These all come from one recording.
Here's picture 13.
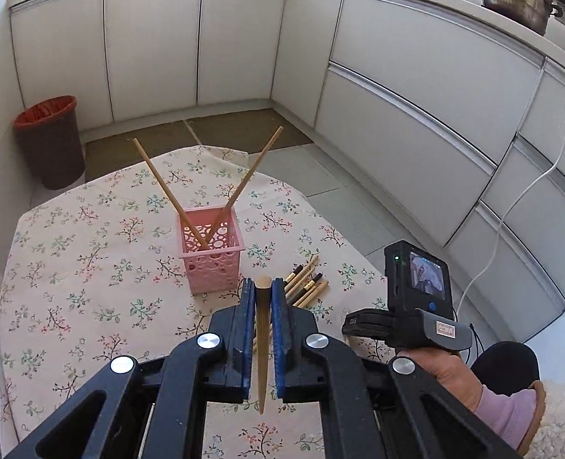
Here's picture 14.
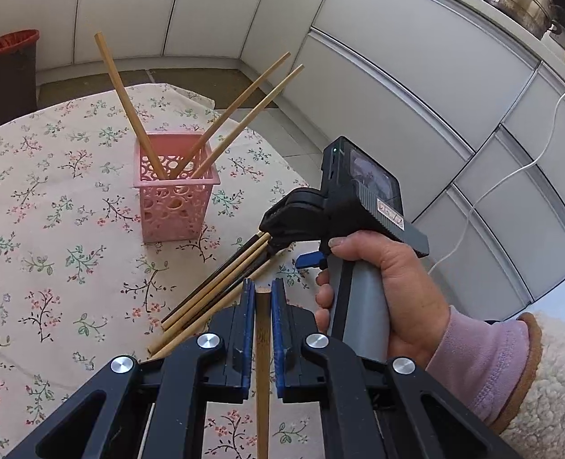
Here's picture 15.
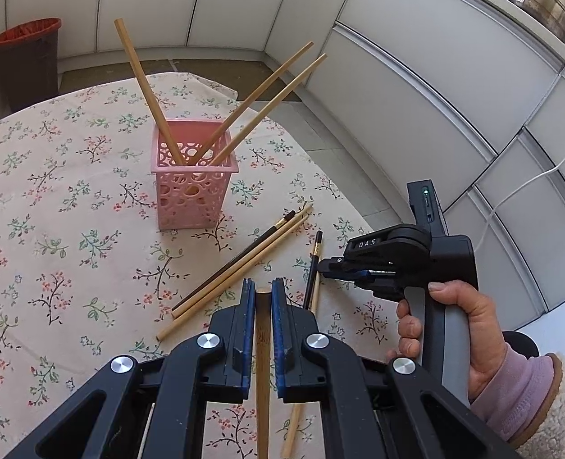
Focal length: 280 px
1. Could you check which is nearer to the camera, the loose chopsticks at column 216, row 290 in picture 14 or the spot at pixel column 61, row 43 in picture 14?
the loose chopsticks at column 216, row 290 in picture 14
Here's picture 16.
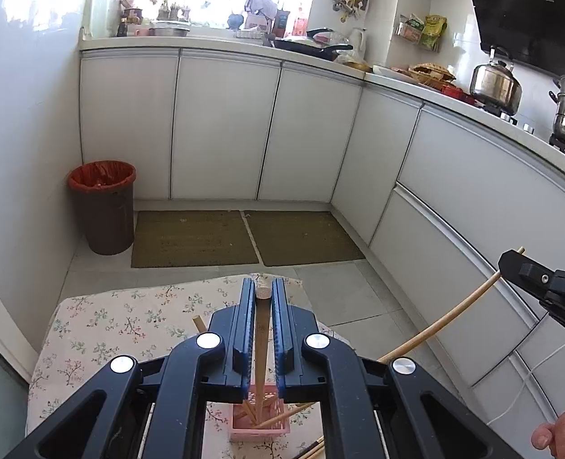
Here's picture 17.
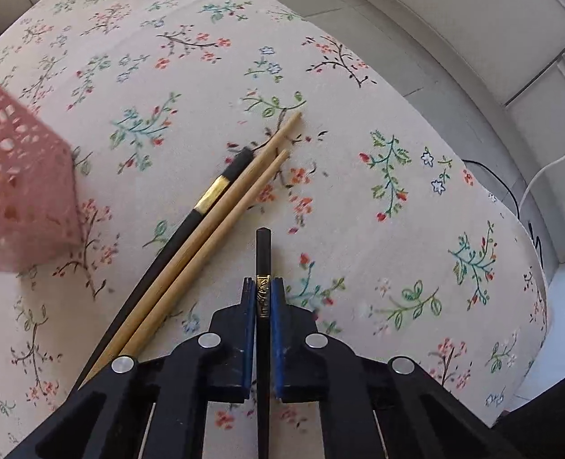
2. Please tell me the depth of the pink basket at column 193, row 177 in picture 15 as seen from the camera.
235 millimetres
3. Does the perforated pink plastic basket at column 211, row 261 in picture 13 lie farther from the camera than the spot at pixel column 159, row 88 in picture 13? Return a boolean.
false
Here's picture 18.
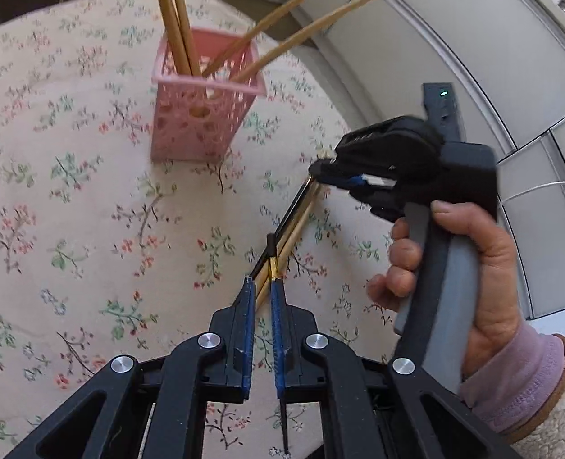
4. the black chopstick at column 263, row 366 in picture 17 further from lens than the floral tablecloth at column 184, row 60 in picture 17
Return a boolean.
false
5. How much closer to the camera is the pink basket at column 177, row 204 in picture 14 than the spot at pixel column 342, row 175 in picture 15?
674 millimetres
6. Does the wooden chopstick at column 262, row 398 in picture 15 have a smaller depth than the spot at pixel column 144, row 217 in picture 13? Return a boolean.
true
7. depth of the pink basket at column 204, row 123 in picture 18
196 millimetres
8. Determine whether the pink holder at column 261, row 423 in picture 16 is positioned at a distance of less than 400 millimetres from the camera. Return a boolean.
true
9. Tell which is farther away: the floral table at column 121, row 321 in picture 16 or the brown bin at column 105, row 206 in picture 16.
the brown bin
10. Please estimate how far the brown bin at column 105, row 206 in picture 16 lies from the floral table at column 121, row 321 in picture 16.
520 millimetres
